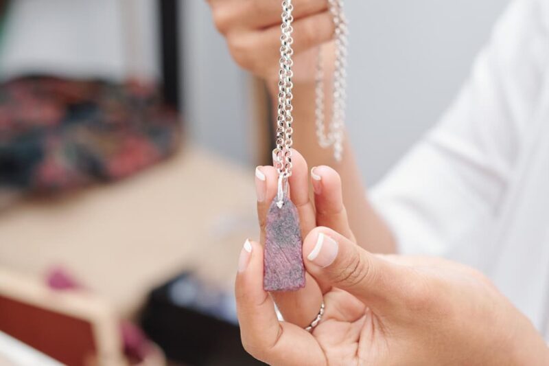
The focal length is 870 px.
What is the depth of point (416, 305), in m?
0.382
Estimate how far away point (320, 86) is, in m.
0.503
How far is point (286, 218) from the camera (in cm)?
38.4
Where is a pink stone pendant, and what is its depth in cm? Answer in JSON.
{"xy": [283, 249], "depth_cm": 38.3}
